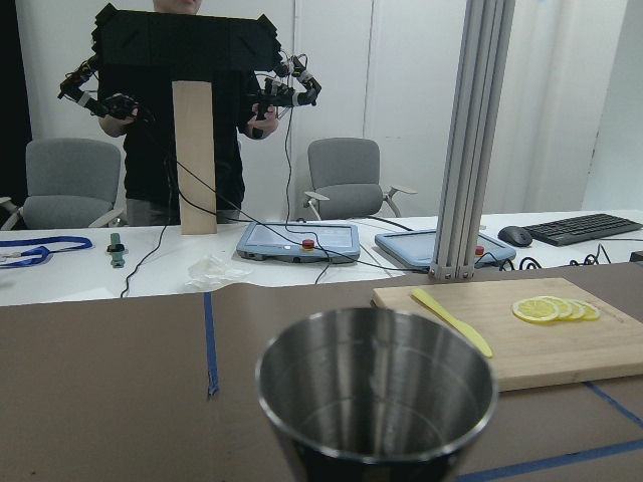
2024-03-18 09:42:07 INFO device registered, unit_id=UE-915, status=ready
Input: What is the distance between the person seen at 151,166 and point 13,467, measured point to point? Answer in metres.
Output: 1.227 m
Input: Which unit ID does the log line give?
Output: UE-915
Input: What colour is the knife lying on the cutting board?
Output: Yellow
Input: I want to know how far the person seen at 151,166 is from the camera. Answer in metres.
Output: 1.489 m
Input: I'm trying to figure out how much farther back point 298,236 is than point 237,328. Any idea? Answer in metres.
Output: 0.596 m
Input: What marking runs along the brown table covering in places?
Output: Strips of blue tape
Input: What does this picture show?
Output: A metal cup stands on a brown-covered table near a wooden board with lemon slices and a knife, while a person behind a white table holds the handles of a rig with two small black arms.
